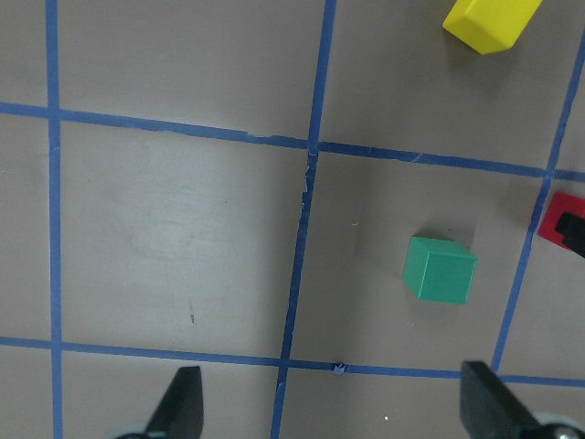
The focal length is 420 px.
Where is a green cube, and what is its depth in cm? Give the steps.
Location: (440, 269)
Edge pixels: (406, 264), (471, 277)
Apparent span = sqrt((471 - 406)^2 + (277 - 264)^2) = 66 px
Actual span: about 6.3 cm
Distance = focal length * actual span / apparent span = 420 * 6.3 / 66 = 40.1 cm
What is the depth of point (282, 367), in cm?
47.0
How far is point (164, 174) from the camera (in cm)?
40.7
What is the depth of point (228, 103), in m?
0.394
